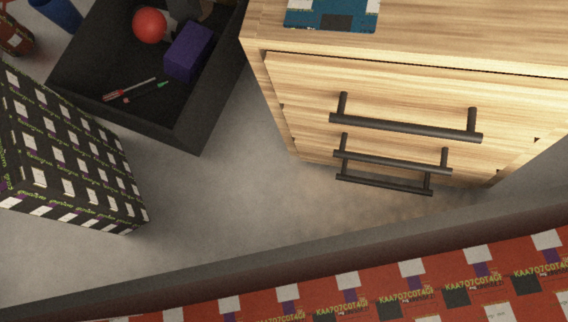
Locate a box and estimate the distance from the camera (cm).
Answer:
[188,52], 69.9 cm

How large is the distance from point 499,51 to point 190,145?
50.9 centimetres

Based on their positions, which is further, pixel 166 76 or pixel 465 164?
pixel 166 76

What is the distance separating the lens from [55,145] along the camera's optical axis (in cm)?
53.3

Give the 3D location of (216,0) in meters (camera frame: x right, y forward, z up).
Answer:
(-0.143, 0.813, 0.340)

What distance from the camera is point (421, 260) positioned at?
4.272ft

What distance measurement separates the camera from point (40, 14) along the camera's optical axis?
93.0 centimetres

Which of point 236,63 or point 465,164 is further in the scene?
point 236,63

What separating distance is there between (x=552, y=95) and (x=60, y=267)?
2.609 ft

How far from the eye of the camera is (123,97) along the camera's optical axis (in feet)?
2.665

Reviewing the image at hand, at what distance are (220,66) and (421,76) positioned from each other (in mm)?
429

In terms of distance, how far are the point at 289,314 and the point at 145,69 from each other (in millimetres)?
915

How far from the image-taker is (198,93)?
0.661 metres

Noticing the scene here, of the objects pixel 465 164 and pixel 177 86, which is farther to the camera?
pixel 177 86

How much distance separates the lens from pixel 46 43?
898 mm

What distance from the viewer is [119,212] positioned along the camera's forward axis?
62.6 cm

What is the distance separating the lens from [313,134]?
556 millimetres

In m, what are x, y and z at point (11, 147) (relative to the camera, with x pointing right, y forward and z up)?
(-0.327, 0.450, 0.016)
